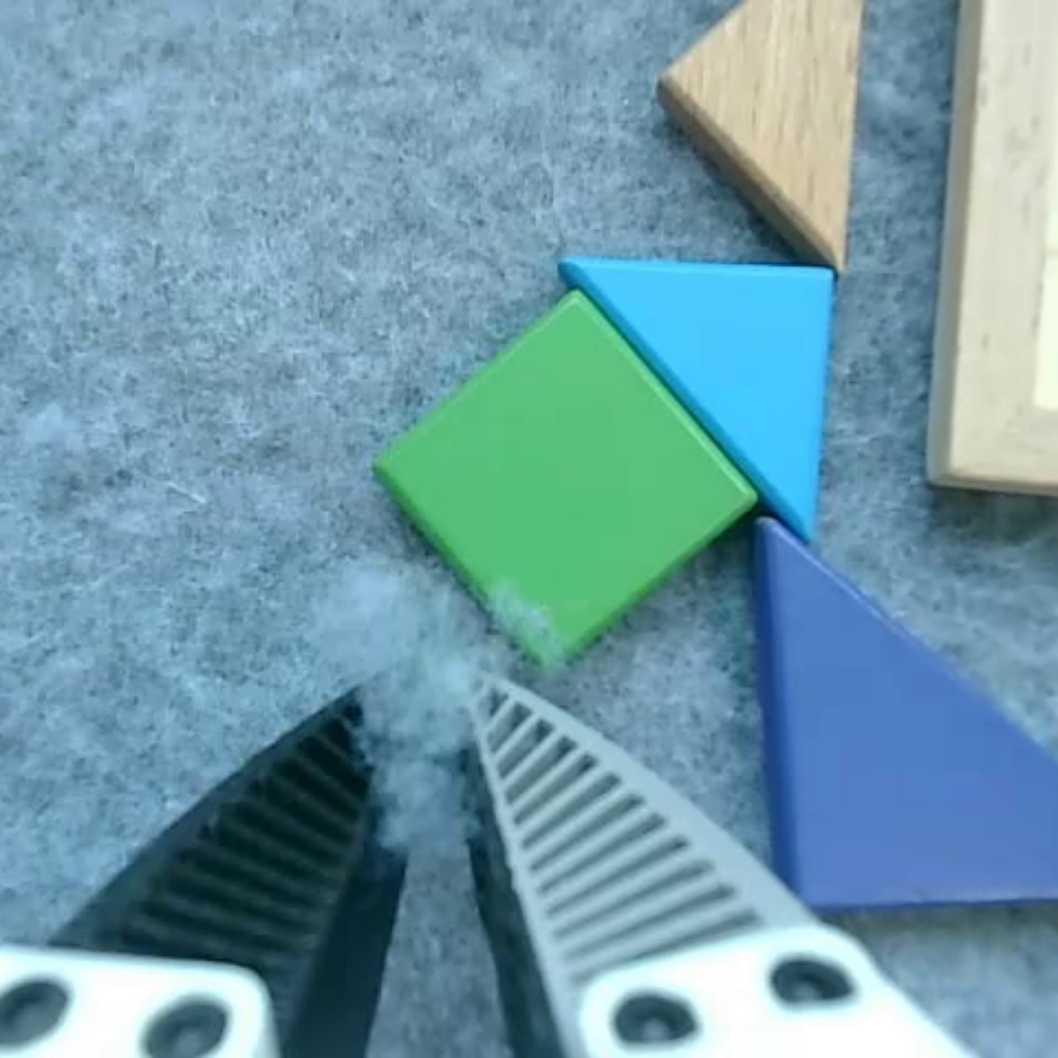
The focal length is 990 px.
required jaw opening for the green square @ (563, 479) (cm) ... 3.4
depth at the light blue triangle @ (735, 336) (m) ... 0.121
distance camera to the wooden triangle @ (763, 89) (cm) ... 12.2
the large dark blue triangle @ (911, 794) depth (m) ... 0.115
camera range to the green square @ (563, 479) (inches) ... 4.8
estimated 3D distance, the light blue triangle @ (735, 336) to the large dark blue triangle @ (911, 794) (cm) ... 5.7
